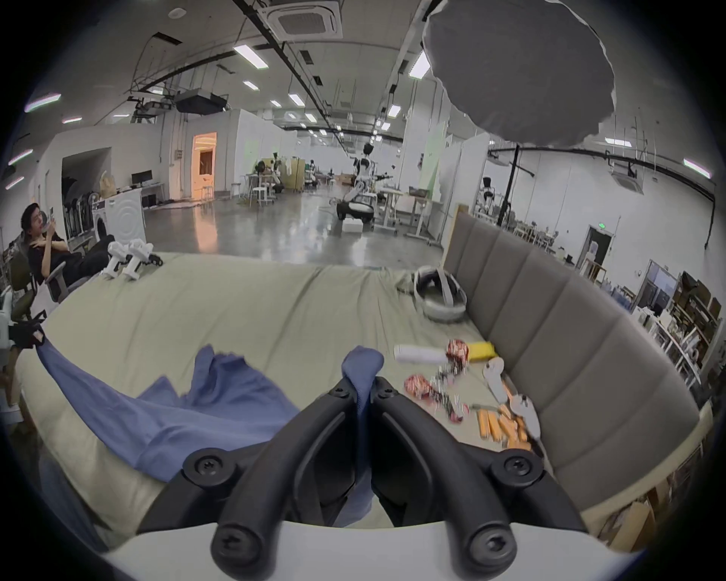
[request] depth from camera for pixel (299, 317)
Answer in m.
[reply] The camera is 0.64 meters from pixel (299, 317).
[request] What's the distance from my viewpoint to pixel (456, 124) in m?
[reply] Its depth is about 4.75 meters.
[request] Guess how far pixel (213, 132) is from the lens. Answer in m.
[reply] I'd say 4.48 meters.
